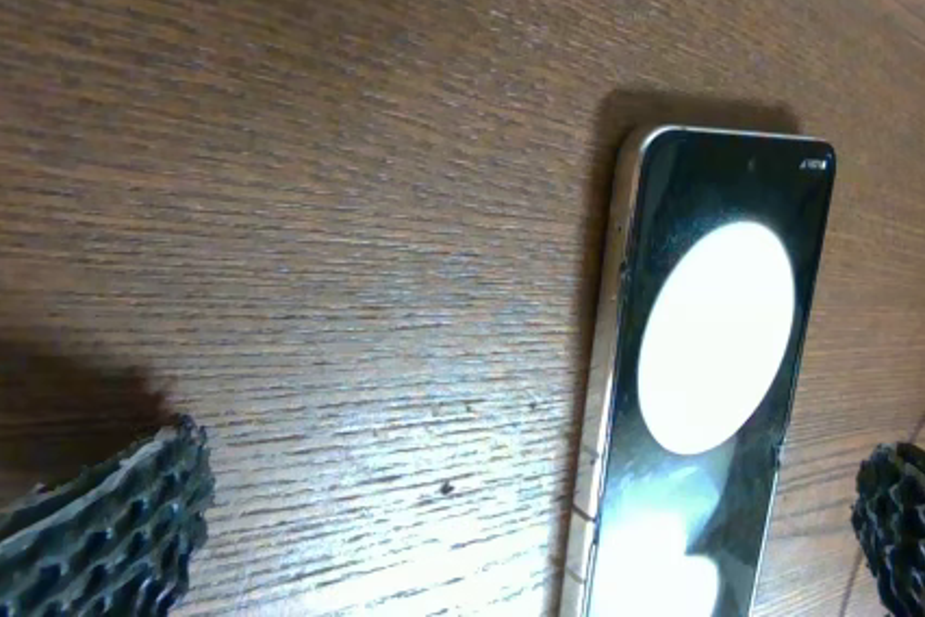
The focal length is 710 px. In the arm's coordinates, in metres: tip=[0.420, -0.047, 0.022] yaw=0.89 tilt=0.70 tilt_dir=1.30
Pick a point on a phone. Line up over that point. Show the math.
Phone: pixel (724, 192)
Going straight down, the gripper lands at: (414, 386)
Gap right in the image ≈ 0.070 m
Gap up in the image ≈ 0.030 m
Image right, in the arm's axes = (cos(yaw), sin(yaw)) = (cos(0.89), sin(0.89)) = (0.629, 0.777)
Image up, in the arm's axes = (-sin(yaw), cos(yaw)) = (-0.777, 0.629)
Move = gap right * image right + gap up * image up = 0.070 * (0.629, 0.777) + 0.030 * (-0.777, 0.629) = (0.021, 0.073) m
Goal = tip + move = (0.420, -0.047) + (0.021, 0.073) = (0.441, 0.026) m
Distance to move = sqrt(0.021^2 + 0.073^2) = 0.076 m
Already lined up (within 0.02 m)? 0.076 >= 0.02, so no
